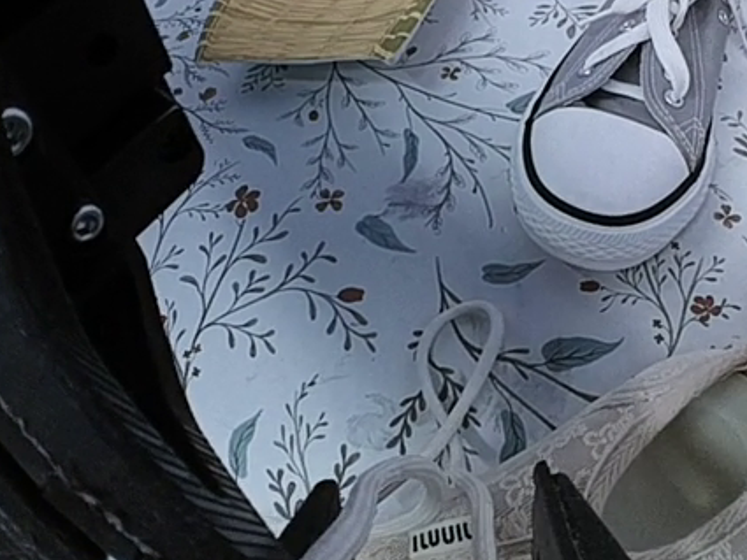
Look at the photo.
<question>The shoe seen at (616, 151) never gets reached by a sideways scan starting at the image centre if the scan goes which way, right or left?</question>
<answer>left</answer>
<question>The shoe would vanish from the frame earliest under a pan in which direction, left or right?</question>
<answer>left</answer>
